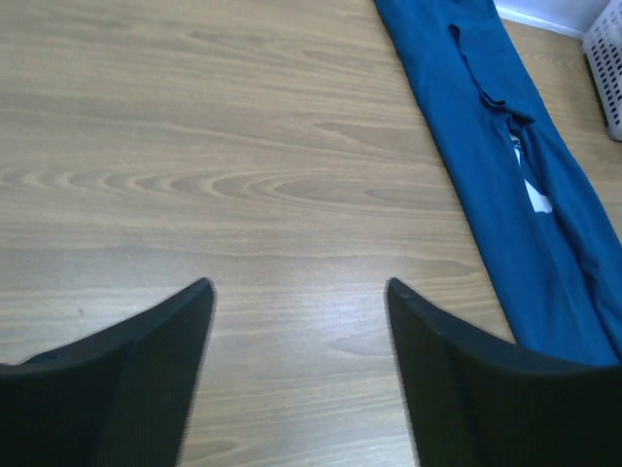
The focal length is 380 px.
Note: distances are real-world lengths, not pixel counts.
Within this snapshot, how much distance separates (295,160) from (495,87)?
0.955 ft

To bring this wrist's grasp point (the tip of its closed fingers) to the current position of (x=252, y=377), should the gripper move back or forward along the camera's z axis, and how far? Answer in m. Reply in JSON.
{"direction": "forward", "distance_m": 0.154}

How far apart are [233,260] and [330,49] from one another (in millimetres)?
275

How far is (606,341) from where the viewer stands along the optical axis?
1.417 ft

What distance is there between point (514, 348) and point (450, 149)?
0.394 m

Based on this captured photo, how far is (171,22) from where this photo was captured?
379 millimetres

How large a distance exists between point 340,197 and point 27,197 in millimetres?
263

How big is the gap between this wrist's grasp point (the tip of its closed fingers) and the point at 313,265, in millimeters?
200

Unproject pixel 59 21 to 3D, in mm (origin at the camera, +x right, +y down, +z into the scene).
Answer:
(-230, -196, 342)

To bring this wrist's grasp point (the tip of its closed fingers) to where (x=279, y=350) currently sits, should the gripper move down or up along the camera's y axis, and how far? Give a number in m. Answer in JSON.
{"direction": "down", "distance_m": 0.075}

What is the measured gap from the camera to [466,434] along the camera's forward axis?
2.87 inches

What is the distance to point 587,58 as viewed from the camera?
0.607m

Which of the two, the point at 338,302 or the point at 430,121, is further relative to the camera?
the point at 430,121

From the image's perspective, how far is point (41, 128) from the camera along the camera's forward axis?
0.309 meters

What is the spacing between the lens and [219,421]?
286 millimetres

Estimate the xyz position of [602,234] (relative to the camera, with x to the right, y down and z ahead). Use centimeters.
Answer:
(36.5, -0.4, 47.6)

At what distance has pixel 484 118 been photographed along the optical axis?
463 millimetres

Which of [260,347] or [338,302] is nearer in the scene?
[260,347]

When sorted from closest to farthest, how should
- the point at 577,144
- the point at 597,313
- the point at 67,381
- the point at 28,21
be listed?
the point at 67,381 < the point at 28,21 < the point at 597,313 < the point at 577,144

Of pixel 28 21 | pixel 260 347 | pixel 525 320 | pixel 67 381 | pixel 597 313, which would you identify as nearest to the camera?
pixel 67 381

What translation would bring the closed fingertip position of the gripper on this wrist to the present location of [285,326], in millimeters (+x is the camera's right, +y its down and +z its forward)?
(-18, 56, 175)

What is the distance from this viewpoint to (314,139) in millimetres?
391

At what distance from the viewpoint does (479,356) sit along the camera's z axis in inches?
2.86

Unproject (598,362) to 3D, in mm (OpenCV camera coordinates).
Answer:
(314, 137, 415)

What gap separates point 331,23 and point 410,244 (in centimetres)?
27.9

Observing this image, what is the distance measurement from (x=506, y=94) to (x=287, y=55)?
283mm

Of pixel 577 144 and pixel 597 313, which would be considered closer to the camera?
pixel 597 313
